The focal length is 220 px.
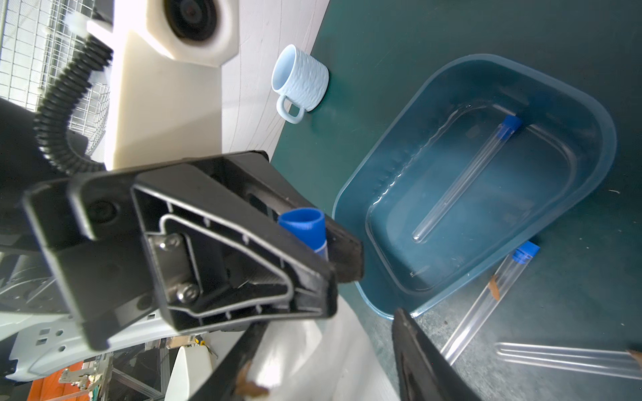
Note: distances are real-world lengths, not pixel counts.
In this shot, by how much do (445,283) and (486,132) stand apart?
162mm

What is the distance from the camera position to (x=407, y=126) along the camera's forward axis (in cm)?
26.5

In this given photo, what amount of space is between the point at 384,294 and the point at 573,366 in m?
0.155

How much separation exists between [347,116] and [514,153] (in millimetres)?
267

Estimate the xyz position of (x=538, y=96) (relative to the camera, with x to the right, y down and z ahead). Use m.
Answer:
(0.179, -0.079, 0.190)

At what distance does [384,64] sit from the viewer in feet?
1.257

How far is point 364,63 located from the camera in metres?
0.419

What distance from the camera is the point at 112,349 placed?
290 mm

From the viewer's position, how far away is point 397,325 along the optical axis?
0.287ft

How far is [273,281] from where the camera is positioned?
0.086 meters

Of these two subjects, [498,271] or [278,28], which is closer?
[498,271]

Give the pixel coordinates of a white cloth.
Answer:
(312, 357)

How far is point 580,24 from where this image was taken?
21.3cm

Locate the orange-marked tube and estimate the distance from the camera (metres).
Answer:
(487, 298), 0.223 metres

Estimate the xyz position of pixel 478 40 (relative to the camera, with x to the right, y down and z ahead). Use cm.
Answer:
(18.7, -18.1, 27.9)

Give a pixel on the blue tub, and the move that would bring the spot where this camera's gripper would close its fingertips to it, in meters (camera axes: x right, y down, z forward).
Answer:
(381, 155), offset (0.063, -0.098, 0.189)

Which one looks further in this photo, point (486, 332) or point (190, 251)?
point (486, 332)

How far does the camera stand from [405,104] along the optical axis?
339mm

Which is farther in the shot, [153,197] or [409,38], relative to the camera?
[409,38]

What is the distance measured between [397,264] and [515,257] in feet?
0.401
